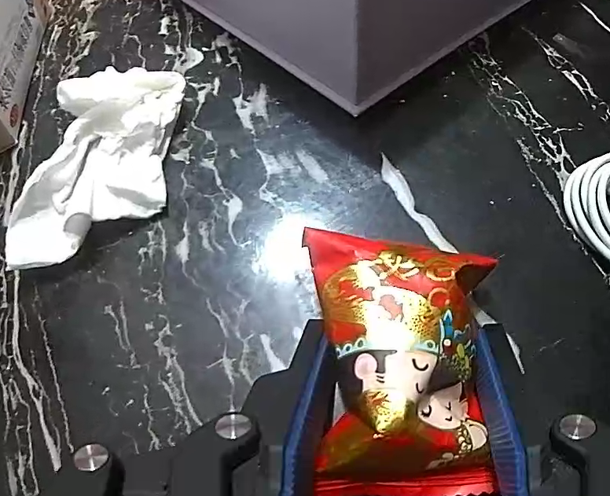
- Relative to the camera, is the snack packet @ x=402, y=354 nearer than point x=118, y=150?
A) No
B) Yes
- B
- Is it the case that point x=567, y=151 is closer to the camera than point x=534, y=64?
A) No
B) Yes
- B
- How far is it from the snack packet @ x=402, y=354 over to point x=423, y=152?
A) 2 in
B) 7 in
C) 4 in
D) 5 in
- C
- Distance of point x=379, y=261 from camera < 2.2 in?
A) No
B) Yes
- A
